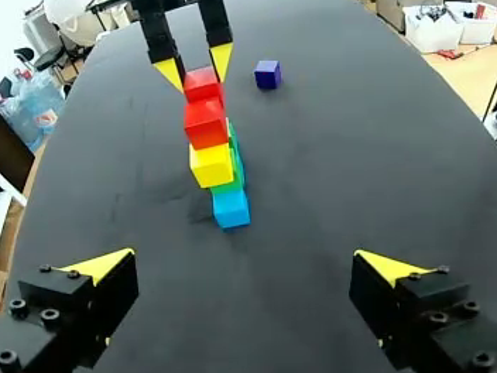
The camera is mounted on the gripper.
**Question:** Tell me whether the blue cube at (x=230, y=204) needs to go down or up in the image to reach the purple cube at (x=267, y=72).
**Answer:** up

**Question:** Which way does the yellow cube at (x=211, y=164) need to move relative to the camera to reach the purple cube at (x=267, y=72), farther or closer?
**Answer:** farther

**Question:** The purple cube at (x=267, y=72) is the target. Does the blue cube at (x=230, y=204) need to go farther from the camera or closer to it to reach it? Answer with one word.
**Answer:** farther

**Question:** Is the purple cube at (x=267, y=72) farther from or closer to the camera than the red cube at (x=205, y=115)? State which.
**Answer:** farther

**Question:** Hey, can you tell me if the blue cube at (x=230, y=204) is wider than 45 millimetres? (Y/N)
**Answer:** N

**Question:** Would you say the red cube at (x=205, y=115) is wider than 16 millimetres? (Y/N)
**Answer:** Y

**Question:** In the robot's view, is the yellow cube at (x=211, y=164) narrower than 20 millimetres? (Y/N)
**Answer:** N

